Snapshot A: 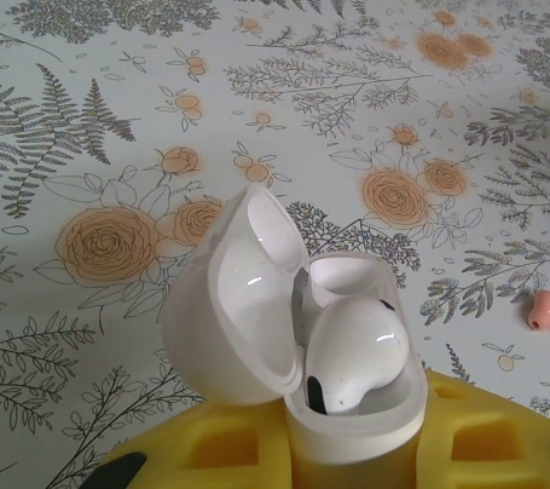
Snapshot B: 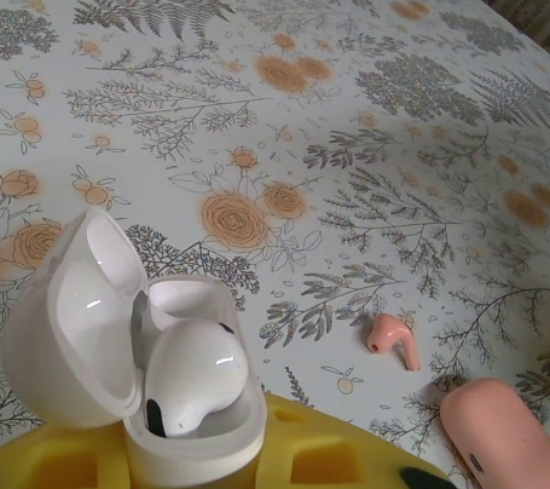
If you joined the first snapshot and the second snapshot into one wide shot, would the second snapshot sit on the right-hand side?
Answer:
yes
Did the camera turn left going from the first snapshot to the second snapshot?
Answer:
no
